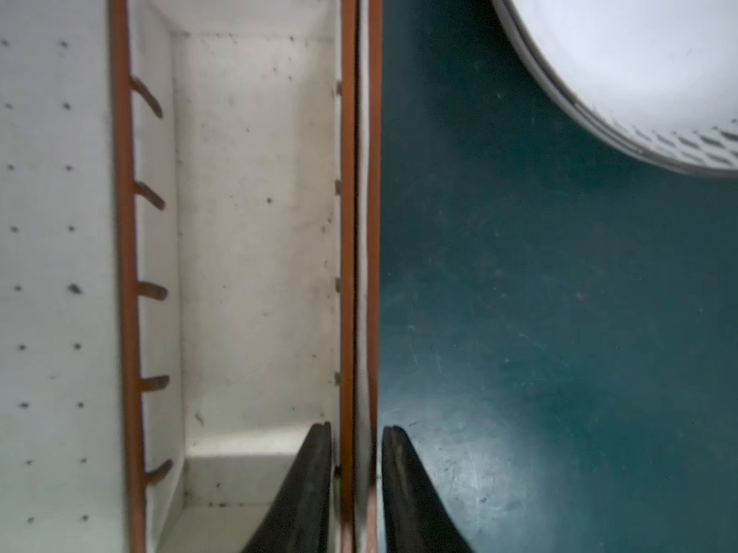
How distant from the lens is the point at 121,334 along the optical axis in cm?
8.9

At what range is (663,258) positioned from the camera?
0.159 m

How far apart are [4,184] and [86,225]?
18 mm

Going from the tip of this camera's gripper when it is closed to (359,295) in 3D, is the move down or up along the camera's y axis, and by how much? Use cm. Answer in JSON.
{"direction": "up", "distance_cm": 4.3}

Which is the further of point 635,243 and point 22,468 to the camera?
point 635,243

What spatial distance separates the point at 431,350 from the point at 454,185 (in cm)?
7.4

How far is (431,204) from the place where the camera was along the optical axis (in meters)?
0.146

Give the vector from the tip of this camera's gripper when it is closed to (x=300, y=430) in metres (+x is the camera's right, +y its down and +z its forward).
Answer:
(-0.025, 0.011, 0.031)

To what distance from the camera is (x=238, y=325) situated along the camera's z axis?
12.5 cm

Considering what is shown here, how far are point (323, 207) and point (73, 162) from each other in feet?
0.249

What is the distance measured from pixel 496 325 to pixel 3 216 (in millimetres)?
176

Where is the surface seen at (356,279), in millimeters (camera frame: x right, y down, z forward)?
(-4, 1, 89)

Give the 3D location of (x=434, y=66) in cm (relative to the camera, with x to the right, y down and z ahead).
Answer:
(3.0, -9.0, 14.0)

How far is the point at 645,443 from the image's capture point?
0.545 ft

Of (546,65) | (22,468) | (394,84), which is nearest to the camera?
(22,468)

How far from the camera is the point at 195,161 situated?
0.119 m

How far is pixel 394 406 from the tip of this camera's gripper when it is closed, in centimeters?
5.9

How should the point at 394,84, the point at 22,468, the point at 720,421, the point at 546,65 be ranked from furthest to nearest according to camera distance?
1. the point at 720,421
2. the point at 394,84
3. the point at 546,65
4. the point at 22,468

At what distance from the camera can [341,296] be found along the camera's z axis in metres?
0.091

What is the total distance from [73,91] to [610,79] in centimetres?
20.3

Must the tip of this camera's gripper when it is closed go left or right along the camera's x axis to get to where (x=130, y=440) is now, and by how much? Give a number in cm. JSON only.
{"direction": "left", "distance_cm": 6.6}

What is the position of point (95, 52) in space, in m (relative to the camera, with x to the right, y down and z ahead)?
(-0.075, -0.058, 0.080)

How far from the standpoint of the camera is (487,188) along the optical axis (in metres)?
0.148

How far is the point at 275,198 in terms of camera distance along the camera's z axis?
12.3 centimetres

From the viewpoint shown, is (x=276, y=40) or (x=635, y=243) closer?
(x=276, y=40)

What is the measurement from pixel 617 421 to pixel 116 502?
0.699ft
